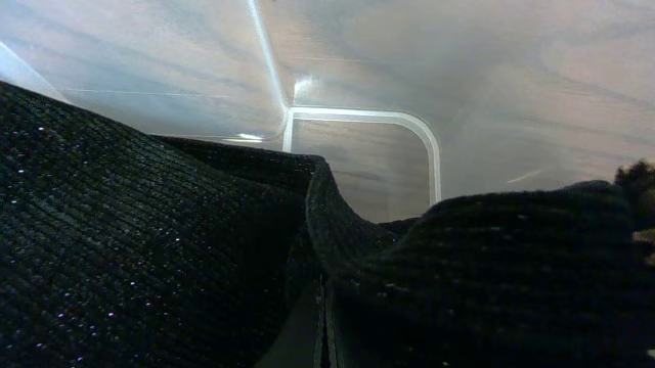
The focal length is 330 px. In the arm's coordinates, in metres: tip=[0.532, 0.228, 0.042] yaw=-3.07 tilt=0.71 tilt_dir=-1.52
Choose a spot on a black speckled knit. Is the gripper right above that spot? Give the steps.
Black speckled knit: pixel (171, 234)
Where the gripper would land: (323, 304)
Error right in the image ≈ -0.061 m
Error up in the image ≈ 0.023 m
Image right, in the arm's axes = (cos(yaw), sin(yaw)) = (cos(-3.07), sin(-3.07)) = (-0.997, -0.072)
Image up, in the arm's axes = (-sin(yaw), cos(yaw)) = (0.072, -0.997)
Move = error right × image right + error up × image up = -0.061 × (-0.997, -0.072) + 0.023 × (0.072, -0.997) = (0.062, -0.019) m
New position = tip + move = (0.532, 0.228) + (0.062, -0.019) = (0.594, 0.209) m
Distance to move = √(0.062² + (-0.019)²) = 0.065 m
Lined up (within 0.02 m)? 0.065 ≥ 0.02, so no
